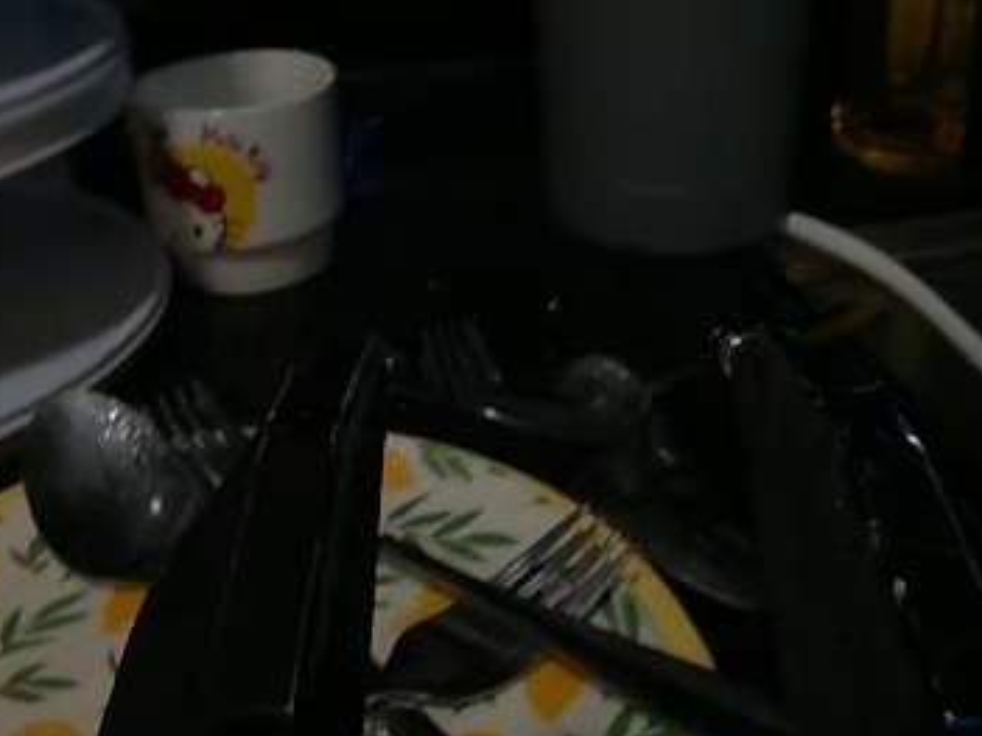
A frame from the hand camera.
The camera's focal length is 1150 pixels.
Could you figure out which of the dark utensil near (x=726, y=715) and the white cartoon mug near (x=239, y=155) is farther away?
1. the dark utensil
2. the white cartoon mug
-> 2.
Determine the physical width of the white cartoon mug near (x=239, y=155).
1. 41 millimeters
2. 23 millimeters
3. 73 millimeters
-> 3.
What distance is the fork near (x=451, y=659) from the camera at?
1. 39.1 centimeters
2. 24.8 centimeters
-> 2.
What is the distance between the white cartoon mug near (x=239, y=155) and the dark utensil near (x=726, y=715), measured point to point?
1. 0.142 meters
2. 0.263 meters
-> 2.
